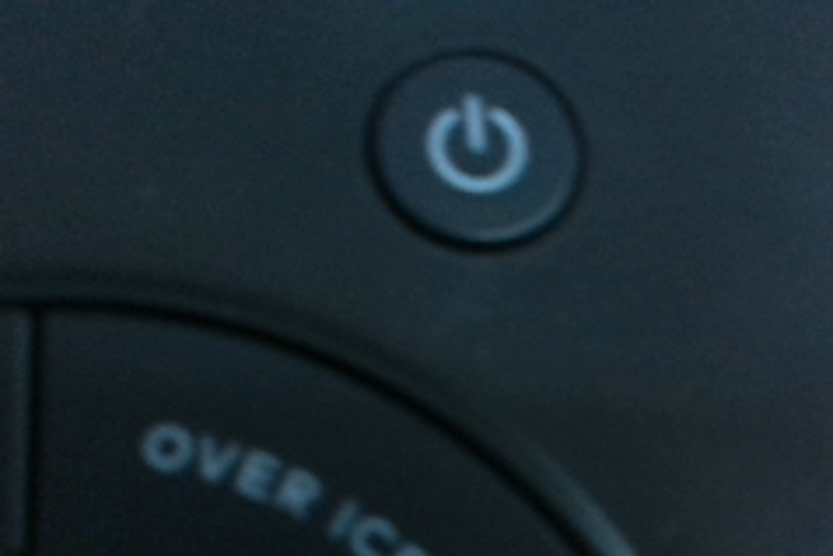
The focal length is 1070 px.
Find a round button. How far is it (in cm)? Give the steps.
Pixel: (477, 138)
Endpoints: (376, 150), (579, 150)
Apparent size = 579 − 376 = 203 px
True size ≈ 1.2 cm
Distance = focal length × true size / apparent size = 1070 × 1.2 / 203 = 6.3 cm
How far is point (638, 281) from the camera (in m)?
0.061
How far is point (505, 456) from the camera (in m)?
0.057
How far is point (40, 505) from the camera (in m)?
0.053
